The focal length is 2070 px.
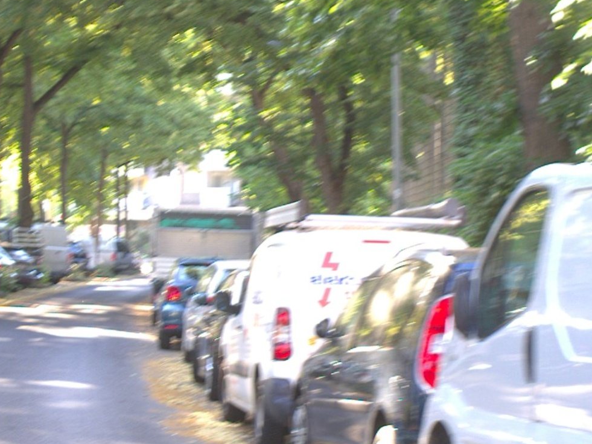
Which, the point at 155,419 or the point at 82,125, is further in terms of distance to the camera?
the point at 82,125

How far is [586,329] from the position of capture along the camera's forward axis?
8.18m

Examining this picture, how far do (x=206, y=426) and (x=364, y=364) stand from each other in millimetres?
6418

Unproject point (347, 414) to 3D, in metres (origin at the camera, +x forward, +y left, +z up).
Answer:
(13.24, -0.33, -1.23)

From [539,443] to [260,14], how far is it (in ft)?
140

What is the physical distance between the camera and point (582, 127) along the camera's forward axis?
24.7m

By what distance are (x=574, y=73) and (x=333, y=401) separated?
39.2 feet

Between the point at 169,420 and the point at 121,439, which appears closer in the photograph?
the point at 121,439

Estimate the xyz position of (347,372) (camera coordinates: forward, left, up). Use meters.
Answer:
(13.41, -0.34, -0.97)

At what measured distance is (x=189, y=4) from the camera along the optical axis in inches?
1727

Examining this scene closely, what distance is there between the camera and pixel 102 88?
71.1m

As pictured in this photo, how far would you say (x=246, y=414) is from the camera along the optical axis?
18897mm

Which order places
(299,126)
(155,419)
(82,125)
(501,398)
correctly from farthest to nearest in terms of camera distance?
(82,125) > (299,126) > (155,419) > (501,398)

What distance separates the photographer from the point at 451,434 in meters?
9.91

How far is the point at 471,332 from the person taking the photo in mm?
9326

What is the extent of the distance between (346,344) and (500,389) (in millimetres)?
4631

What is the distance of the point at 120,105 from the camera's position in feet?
233

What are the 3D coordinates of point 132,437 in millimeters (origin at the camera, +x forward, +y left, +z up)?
(18021, 1432, -1872)

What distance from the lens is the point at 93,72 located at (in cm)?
6830

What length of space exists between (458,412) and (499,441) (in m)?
0.60

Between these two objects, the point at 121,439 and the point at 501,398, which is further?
the point at 121,439

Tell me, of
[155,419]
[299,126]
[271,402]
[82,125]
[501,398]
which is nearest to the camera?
[501,398]

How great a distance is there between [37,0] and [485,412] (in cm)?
4022
